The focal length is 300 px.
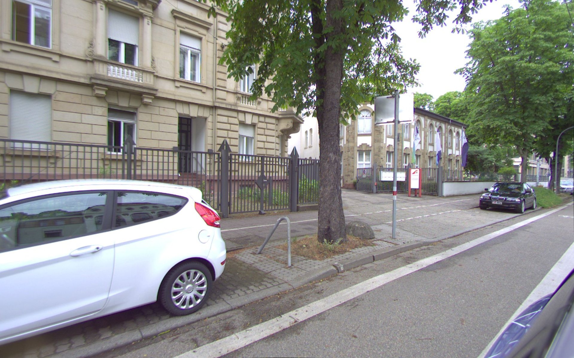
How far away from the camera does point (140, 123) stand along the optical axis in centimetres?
1307

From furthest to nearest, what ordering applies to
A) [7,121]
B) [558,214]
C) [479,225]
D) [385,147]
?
[385,147] → [558,214] → [7,121] → [479,225]

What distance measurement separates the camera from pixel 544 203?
16669 mm

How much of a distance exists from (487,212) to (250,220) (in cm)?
1095

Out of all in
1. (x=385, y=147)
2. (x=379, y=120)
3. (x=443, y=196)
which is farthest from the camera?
(x=385, y=147)

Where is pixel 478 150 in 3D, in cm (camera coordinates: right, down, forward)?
(2779, -341, 4227)

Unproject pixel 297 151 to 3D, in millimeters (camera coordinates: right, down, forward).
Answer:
(529, -893, 11161)

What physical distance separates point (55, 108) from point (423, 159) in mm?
30504

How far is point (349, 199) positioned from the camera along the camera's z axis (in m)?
16.1

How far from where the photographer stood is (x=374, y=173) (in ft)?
71.2

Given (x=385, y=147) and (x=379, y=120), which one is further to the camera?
(x=385, y=147)

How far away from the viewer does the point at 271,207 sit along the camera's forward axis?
1140 centimetres

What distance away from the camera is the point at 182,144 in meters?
16.4

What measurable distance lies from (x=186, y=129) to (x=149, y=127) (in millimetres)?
3174

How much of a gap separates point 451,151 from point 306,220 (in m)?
33.7

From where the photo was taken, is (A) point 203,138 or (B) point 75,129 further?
(A) point 203,138

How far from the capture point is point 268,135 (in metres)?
17.5

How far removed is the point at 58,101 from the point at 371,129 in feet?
72.1

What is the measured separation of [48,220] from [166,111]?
10963 millimetres

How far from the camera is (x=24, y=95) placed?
10694 millimetres

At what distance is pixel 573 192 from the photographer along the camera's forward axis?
25721mm

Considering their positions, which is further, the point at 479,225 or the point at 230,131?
the point at 230,131

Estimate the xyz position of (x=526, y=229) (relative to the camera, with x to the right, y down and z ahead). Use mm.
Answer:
(7373, 1568, 9000)
